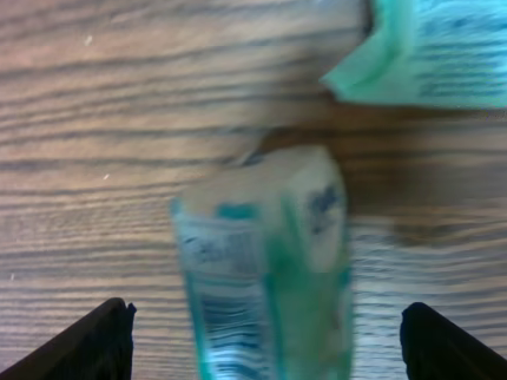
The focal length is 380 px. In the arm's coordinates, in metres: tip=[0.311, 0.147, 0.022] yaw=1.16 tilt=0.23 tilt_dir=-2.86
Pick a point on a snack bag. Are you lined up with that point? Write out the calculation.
Snack bag: at (494, 39)
Where the gripper would land: (276, 321)
Error right in the image ≈ 0.044 m
Error up in the image ≈ 0.066 m
Image right, in the arm's axes = (cos(yaw), sin(yaw)) = (cos(1.16), sin(1.16)) = (0.399, 0.917)
Image up, in the arm's axes = (-sin(yaw), cos(yaw)) = (-0.917, 0.399)
Move = error right × image right + error up × image up = 0.044 × (0.399, 0.917) + 0.066 × (-0.917, 0.399) = (-0.043, 0.067) m
Goal = tip + move = (0.311, 0.147) + (-0.043, 0.067) = (0.268, 0.214) m
Length of the move = √((-0.043)² + 0.067²) = 0.080 m
Lined up (within 0.02 m)? 0.080 ≥ 0.02, so no
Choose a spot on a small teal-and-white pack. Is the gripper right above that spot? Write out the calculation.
Small teal-and-white pack: at (258, 217)
Where the gripper would land: (276, 321)
Error right in the image ≈ 0.000 m
Error up in the image ≈ 0.035 m
Image right, in the arm's axes = (cos(yaw), sin(yaw)) = (cos(1.16), sin(1.16)) = (0.399, 0.917)
Image up, in the arm's axes = (-sin(yaw), cos(yaw)) = (-0.917, 0.399)
Move = error right × image right + error up × image up = 0.000 × (0.399, 0.917) + 0.035 × (-0.917, 0.399) = (-0.032, 0.014) m
Goal = tip + move = (0.311, 0.147) + (-0.032, 0.014) = (0.279, 0.161) m
Length of the move = √((-0.032)² + 0.014²) = 0.035 m
Lined up (within 0.02 m)? 0.035 ≥ 0.02, so no
